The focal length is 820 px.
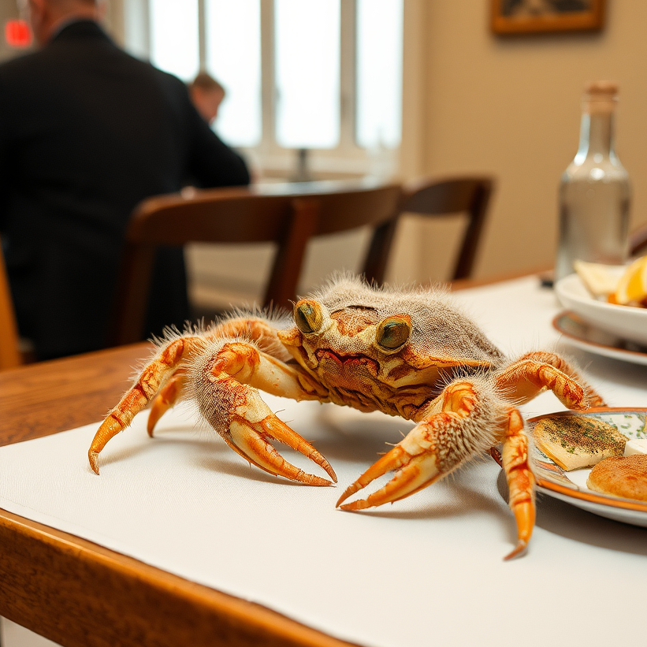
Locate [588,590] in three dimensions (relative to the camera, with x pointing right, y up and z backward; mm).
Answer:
(111, -112, -341)

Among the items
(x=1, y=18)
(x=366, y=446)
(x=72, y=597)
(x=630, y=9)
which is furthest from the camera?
(x=1, y=18)

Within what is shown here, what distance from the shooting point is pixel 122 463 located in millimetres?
488

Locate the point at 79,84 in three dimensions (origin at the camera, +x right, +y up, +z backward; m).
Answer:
(-0.63, 0.62, -2.12)

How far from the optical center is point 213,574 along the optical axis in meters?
0.35

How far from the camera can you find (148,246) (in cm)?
116

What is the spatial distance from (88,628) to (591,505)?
0.25m

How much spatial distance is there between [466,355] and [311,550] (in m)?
0.14

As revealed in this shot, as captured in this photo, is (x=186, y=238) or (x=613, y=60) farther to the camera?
(x=613, y=60)

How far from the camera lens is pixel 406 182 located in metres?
3.84

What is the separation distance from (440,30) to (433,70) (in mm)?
176

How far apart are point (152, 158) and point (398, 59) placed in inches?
96.3

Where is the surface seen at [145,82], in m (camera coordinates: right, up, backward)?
(-0.47, 0.64, -2.18)

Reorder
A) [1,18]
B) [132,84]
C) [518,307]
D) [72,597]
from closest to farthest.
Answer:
1. [72,597]
2. [518,307]
3. [132,84]
4. [1,18]

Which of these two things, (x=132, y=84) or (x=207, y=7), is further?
(x=207, y=7)

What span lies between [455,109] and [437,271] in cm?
76

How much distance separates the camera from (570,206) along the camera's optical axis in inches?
43.1

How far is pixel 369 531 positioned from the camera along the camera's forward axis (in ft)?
1.30

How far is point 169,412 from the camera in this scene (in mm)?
599

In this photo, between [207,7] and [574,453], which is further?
[207,7]

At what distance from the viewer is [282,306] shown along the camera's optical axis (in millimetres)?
1221

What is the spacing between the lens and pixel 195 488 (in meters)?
0.45

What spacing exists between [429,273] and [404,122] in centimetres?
72
